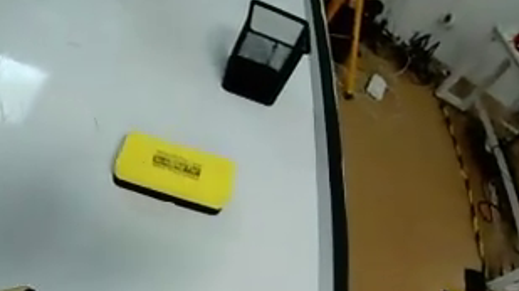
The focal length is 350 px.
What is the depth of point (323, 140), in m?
0.45
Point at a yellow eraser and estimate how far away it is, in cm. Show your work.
Pixel: (170, 172)
Opposite edges: (119, 156), (233, 190)
Span in pixels = √((233 − 119)² + (190 − 156)²) = 119 px
Actual span ≈ 11.4 cm
Depth = focal length × actual span ÷ span in pixels = 350 × 11.4 ÷ 119 = 33.5 cm
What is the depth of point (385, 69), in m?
2.27
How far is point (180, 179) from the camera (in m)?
0.33
